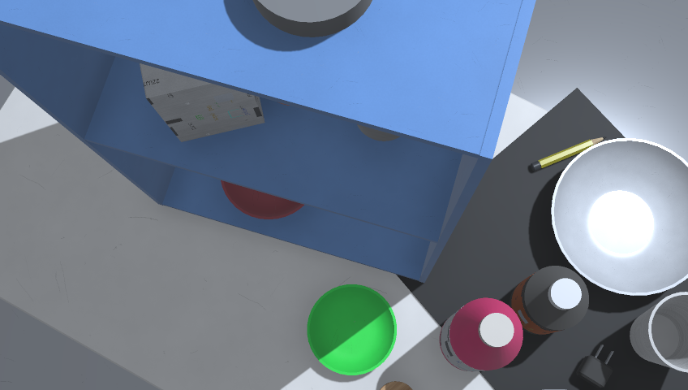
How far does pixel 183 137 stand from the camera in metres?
0.708

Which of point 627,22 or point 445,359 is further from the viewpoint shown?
point 627,22

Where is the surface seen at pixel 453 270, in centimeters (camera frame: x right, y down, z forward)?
(12.6, 8.8, 96.9)

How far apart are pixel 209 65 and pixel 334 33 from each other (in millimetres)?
67

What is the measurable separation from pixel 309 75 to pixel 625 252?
2.104 feet

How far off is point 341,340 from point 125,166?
31.3cm

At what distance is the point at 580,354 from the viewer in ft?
3.099

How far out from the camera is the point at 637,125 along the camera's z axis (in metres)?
1.719

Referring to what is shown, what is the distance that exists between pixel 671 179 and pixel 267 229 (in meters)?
0.469

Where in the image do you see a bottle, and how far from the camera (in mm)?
[550,301], 830 mm

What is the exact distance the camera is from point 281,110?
0.721 meters

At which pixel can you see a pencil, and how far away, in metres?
(565, 153), 0.985 metres

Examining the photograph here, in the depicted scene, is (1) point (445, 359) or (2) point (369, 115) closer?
(2) point (369, 115)

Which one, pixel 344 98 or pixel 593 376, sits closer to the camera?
pixel 344 98

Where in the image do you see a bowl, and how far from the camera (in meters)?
(625, 216), 0.972 meters

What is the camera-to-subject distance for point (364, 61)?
43.6cm

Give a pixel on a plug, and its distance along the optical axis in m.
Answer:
[595, 370], 0.916 m

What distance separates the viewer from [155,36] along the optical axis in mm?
443

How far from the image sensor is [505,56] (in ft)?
1.425

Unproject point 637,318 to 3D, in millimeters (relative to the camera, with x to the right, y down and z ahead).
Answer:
(331, 139, 946)

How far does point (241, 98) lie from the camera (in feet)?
2.133
